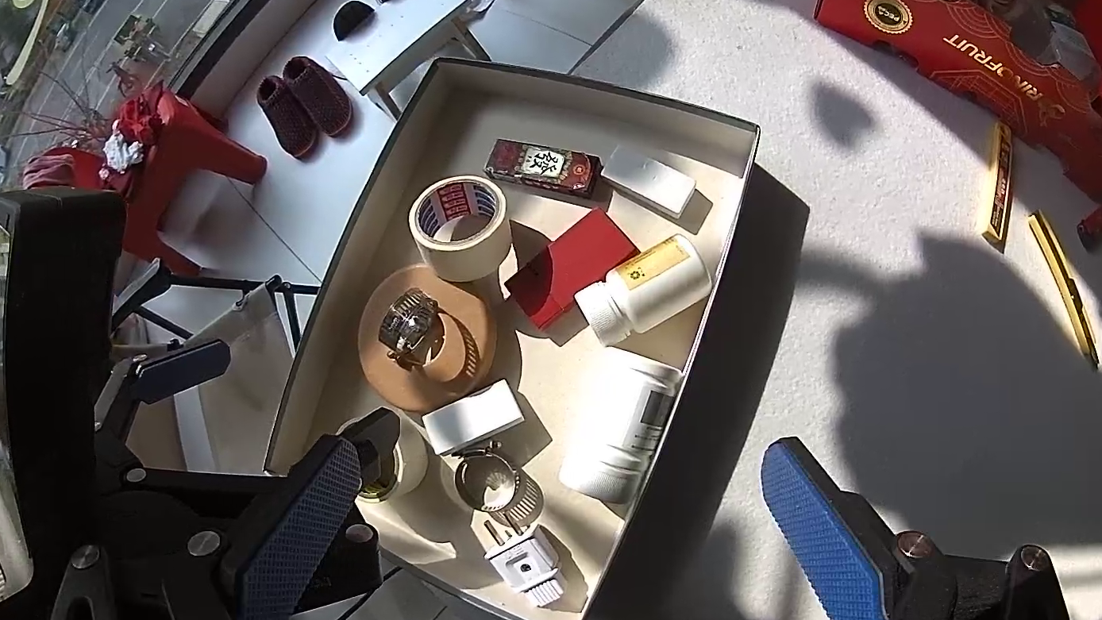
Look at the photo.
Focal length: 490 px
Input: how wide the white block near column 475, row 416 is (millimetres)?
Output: 26 millimetres
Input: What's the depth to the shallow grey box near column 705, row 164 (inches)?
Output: 10.4 inches
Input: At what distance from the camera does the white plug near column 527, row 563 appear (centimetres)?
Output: 22.4 centimetres
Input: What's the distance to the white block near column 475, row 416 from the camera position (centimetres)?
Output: 24.1 centimetres
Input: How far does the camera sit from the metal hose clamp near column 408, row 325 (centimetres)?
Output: 25.6 centimetres
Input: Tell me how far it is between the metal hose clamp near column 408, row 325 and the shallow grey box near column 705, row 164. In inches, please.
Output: 7.4 inches
